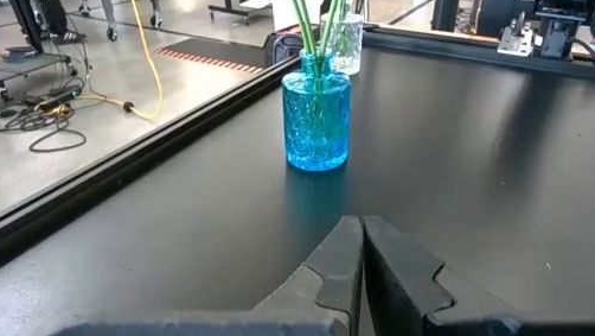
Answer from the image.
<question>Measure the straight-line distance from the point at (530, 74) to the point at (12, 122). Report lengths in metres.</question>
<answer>2.806</answer>
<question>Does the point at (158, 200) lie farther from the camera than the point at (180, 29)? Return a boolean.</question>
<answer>False</answer>
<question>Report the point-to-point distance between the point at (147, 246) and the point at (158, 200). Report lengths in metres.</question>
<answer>0.057</answer>
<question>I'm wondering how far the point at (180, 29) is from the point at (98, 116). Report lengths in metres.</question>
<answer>2.044</answer>
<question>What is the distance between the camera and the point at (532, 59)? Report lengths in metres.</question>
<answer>0.596</answer>
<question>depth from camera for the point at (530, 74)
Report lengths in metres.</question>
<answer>0.578</answer>
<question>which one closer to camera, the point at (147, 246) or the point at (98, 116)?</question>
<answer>point at (147, 246)</answer>
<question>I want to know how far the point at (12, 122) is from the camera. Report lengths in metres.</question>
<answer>2.442</answer>
